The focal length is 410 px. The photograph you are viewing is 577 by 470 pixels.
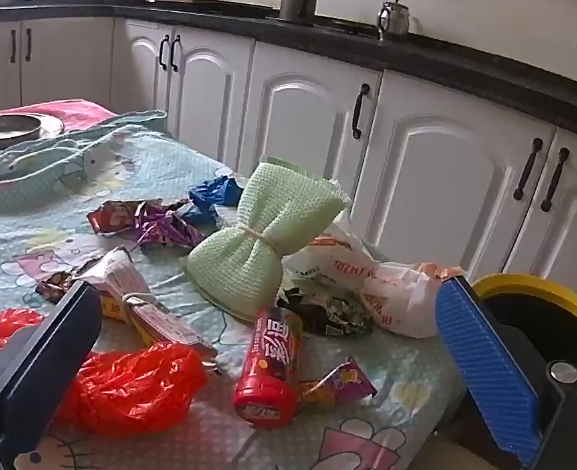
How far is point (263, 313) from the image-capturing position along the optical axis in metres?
0.29

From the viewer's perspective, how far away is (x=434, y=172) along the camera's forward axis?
2.715 ft

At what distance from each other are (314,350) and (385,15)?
3.890 feet

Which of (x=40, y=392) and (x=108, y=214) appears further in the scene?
(x=108, y=214)

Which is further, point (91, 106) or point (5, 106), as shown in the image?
point (5, 106)

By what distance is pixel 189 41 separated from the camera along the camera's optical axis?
1.19m

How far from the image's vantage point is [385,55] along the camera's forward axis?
793 mm

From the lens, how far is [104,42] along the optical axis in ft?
4.72

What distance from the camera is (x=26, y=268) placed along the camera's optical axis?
0.967 feet

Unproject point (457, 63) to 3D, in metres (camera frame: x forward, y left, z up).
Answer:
(0.729, -0.349, 0.335)

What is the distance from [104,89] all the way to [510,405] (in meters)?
1.82

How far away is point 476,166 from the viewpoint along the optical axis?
76.1cm

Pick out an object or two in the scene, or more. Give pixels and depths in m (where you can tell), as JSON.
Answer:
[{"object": "crumpled red plastic bag", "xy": [130, 383], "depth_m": 0.187}, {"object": "blue wrapper", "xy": [213, 194], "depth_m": 0.419}, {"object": "tied green cloth", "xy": [264, 237], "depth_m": 0.317}, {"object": "red tube", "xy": [270, 371], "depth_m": 0.222}, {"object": "white printed bag", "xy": [369, 277], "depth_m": 0.326}, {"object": "metal pan", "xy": [4, 132]}]

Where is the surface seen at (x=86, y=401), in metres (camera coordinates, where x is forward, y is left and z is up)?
(0.175, 0.098, -0.087)

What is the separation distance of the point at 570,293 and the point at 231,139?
39.20 inches

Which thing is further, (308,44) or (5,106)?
(5,106)

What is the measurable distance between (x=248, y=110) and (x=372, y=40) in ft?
1.41

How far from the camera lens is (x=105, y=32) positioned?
4.656 ft
